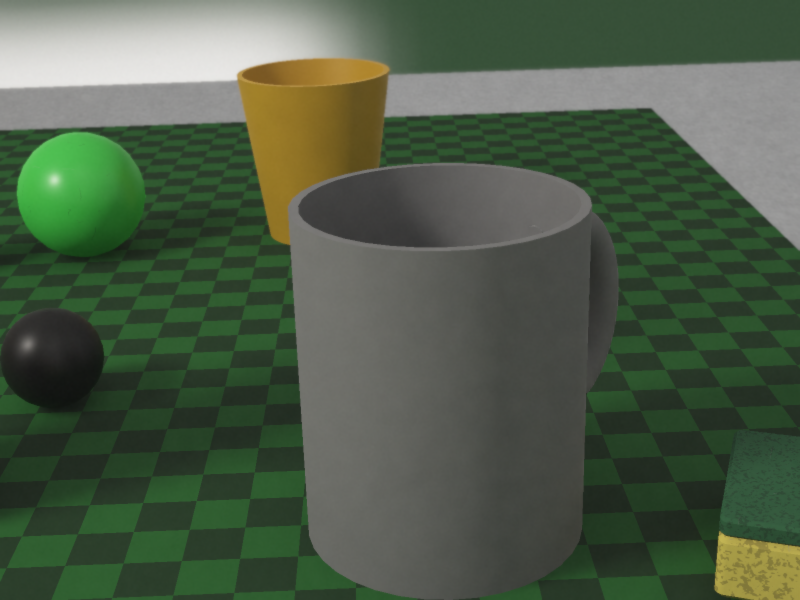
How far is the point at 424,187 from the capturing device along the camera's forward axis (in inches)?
15.75

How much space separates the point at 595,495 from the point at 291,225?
14.5 centimetres

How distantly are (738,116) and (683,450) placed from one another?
147.33 inches

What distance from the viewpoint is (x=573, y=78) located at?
4.65m

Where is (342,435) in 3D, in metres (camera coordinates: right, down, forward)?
(-0.017, 0.039, 0.350)

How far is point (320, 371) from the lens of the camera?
34.9 centimetres

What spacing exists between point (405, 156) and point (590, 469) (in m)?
0.45

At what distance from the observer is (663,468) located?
0.42 meters

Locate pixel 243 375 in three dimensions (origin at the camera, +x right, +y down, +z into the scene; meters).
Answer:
(-0.066, 0.032, 0.508)

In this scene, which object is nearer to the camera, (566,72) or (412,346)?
(412,346)

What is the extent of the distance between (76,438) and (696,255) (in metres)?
0.34

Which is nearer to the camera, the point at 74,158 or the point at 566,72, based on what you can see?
the point at 74,158

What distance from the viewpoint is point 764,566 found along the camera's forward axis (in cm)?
34.4

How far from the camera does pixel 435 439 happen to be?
337 mm

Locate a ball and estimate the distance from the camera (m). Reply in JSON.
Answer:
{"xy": [52, 357], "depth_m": 0.462}

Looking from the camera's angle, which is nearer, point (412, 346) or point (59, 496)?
point (412, 346)

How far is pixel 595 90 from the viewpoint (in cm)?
443.2

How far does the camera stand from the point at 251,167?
0.82 m
